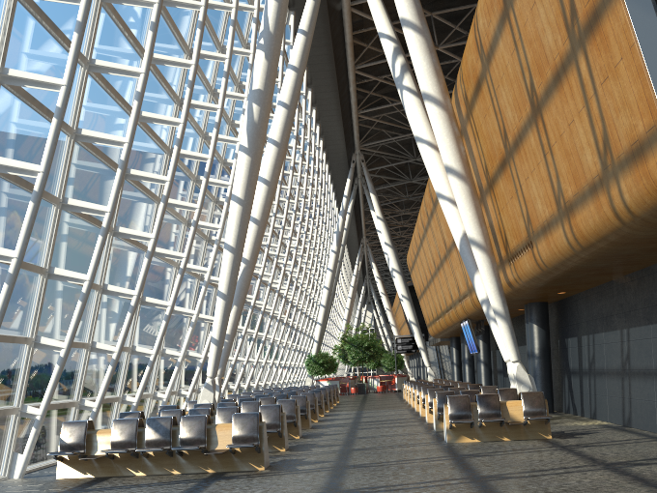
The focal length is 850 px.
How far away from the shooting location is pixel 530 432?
1554 cm

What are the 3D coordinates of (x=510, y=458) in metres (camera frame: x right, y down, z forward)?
(2.71, 3.14, 12.48)

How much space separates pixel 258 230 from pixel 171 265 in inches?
106

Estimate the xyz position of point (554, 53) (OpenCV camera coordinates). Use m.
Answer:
(3.05, -2.57, 12.15)

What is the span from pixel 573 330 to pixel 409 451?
29.4 ft

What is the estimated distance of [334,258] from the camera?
5237 centimetres

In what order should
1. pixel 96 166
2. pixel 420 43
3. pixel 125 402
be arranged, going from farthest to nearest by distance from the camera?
1. pixel 420 43
2. pixel 125 402
3. pixel 96 166

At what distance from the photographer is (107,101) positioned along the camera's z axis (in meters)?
15.1

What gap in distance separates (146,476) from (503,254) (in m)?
10.5

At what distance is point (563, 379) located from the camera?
2291 centimetres

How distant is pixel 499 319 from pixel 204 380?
11367mm

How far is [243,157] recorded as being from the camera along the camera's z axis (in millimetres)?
19990

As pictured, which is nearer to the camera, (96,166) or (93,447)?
(93,447)

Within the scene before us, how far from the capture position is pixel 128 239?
56.4 feet

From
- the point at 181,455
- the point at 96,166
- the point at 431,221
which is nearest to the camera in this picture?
the point at 181,455

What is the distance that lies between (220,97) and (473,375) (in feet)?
83.9

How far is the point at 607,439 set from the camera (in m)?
14.8

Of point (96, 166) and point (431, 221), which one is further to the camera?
point (431, 221)

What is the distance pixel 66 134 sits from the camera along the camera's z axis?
13526mm

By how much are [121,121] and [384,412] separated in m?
15.5

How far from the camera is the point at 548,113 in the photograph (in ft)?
43.3

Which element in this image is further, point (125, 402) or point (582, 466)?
point (125, 402)

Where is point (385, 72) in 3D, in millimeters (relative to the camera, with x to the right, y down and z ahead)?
(2973, -9012, 46415)
